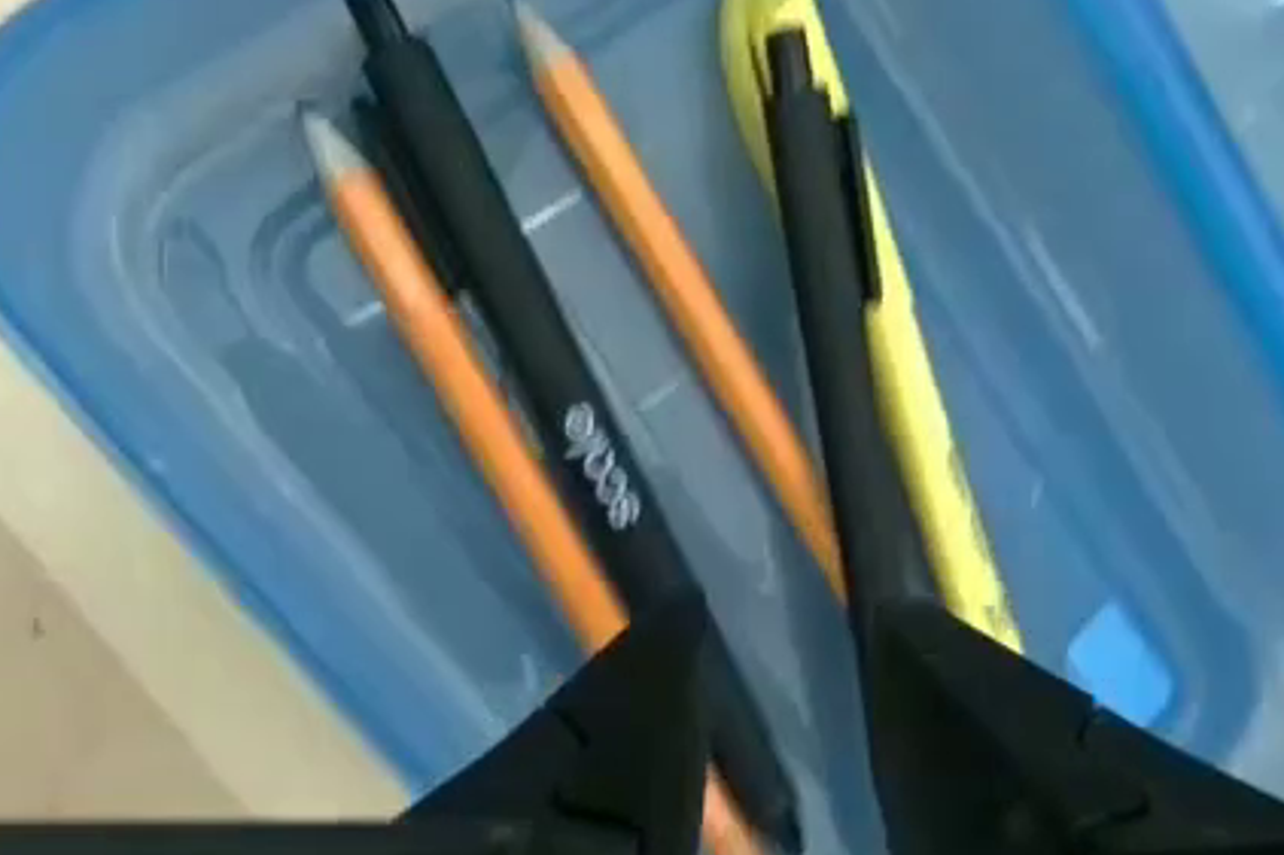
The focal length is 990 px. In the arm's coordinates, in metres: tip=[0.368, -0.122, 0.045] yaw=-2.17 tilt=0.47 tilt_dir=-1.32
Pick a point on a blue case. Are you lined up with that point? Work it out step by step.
Blue case: pixel (168, 281)
Where the gripper would land: (668, 572)
Offset right in the image ≈ -0.069 m
Offset up in the image ≈ 0.041 m
Image right, in the arm's axes = (cos(yaw), sin(yaw)) = (cos(-2.17), sin(-2.17)) = (-0.564, -0.826)
Image up, in the arm's axes = (-sin(yaw), cos(yaw)) = (0.826, -0.564)
Move = offset right × image right + offset up × image up = -0.069 × (-0.564, -0.826) + 0.041 × (0.826, -0.564) = (0.073, 0.034) m
Goal = tip + move = (0.368, -0.122) + (0.073, 0.034) = (0.441, -0.088) m
Length of the move = √(0.073² + 0.034²) = 0.081 m
Lined up (within 0.02 m)? 0.081 ≥ 0.02, so no
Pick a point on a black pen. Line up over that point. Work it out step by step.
Black pen: pixel (430, 138)
Where the gripper would land: (668, 572)
Offset right in the image ≈ -0.035 m
Offset up in the image ≈ 0.061 m
Image right, in the arm's axes = (cos(yaw), sin(yaw)) = (cos(-2.17), sin(-2.17)) = (-0.564, -0.826)
Image up, in the arm's axes = (-sin(yaw), cos(yaw)) = (0.826, -0.564)
Move = offset right × image right + offset up × image up = -0.035 × (-0.564, -0.826) + 0.061 × (0.826, -0.564) = (0.070, -0.005) m
Goal = tip + move = (0.368, -0.122) + (0.070, -0.005) = (0.438, -0.127) m
Length of the move = √(0.070² + (-0.005)²) = 0.070 m
Already lined up (within 0.02 m)? 0.070 ≥ 0.02, so no
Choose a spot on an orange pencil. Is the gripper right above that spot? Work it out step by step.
Orange pencil: pixel (579, 114)
Where the gripper would land: (668, 572)
Offset right in the image ≈ -0.013 m
Offset up in the image ≈ 0.067 m
Image right, in the arm's axes = (cos(yaw), sin(yaw)) = (cos(-2.17), sin(-2.17)) = (-0.564, -0.826)
Image up, in the arm's axes = (-sin(yaw), cos(yaw)) = (0.826, -0.564)
Move = offset right × image right + offset up × image up = -0.013 × (-0.564, -0.826) + 0.067 × (0.826, -0.564) = (0.063, -0.027) m
Goal = tip + move = (0.368, -0.122) + (0.063, -0.027) = (0.431, -0.149) m
Length of the move = √(0.063² + (-0.027)²) = 0.069 m
Lined up (within 0.02 m)? 0.069 ≥ 0.02, so no
